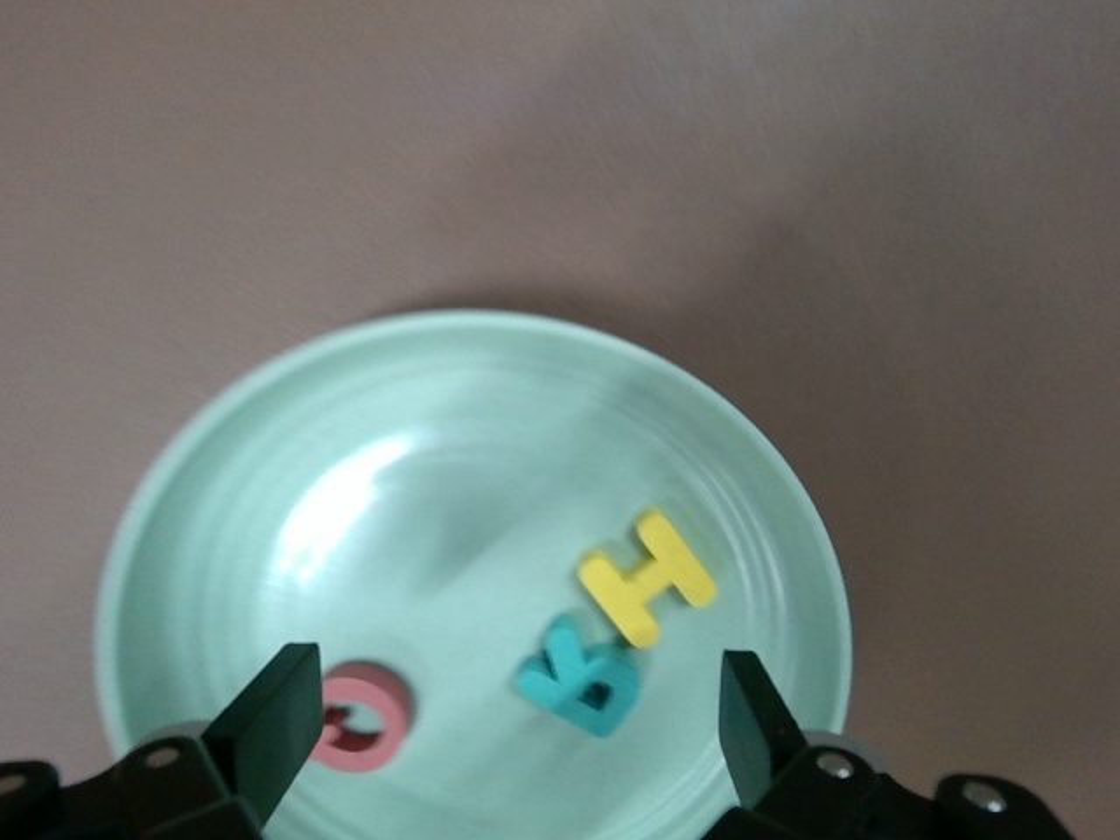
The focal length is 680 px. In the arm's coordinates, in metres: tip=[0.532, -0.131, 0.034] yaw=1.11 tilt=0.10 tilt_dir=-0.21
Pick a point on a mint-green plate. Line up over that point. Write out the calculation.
Mint-green plate: pixel (391, 499)
Going straight down, the gripper lands at: (527, 612)
Error right in the image: about -0.038 m
Error up in the image: about 0.036 m
Image right, in the arm's axes = (cos(yaw), sin(yaw)) = (cos(1.11), sin(1.11)) = (0.445, 0.896)
Image up, in the arm's axes = (-sin(yaw), cos(yaw)) = (-0.896, 0.445)
Move = error right * image right + error up * image up = -0.038 * (0.445, 0.896) + 0.036 * (-0.896, 0.445) = (-0.049, -0.018) m
Target = tip + move = (0.532, -0.131) + (-0.049, -0.018) = (0.483, -0.149) m
Length of the move = sqrt((-0.049)^2 + (-0.018)^2) = 0.052 m
Lined up already (within 0.02 m)? 0.052 >= 0.02, so no
